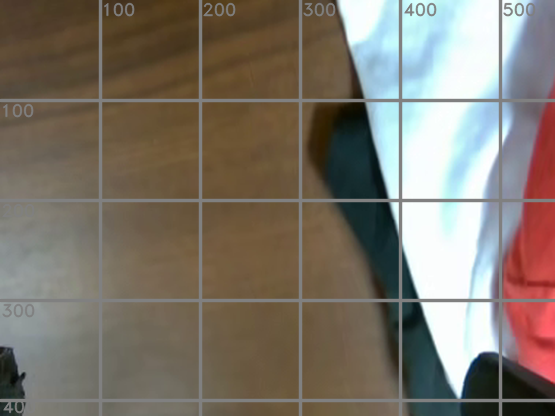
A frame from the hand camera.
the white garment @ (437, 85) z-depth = 159 mm.
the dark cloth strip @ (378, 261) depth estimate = 193 mm.
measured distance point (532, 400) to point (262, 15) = 125 mm.
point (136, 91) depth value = 163 mm.
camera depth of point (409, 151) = 169 mm.
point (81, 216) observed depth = 193 mm.
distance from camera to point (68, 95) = 164 mm.
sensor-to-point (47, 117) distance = 169 mm.
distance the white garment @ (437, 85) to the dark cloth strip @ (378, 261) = 71 mm.
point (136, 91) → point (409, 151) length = 98 mm.
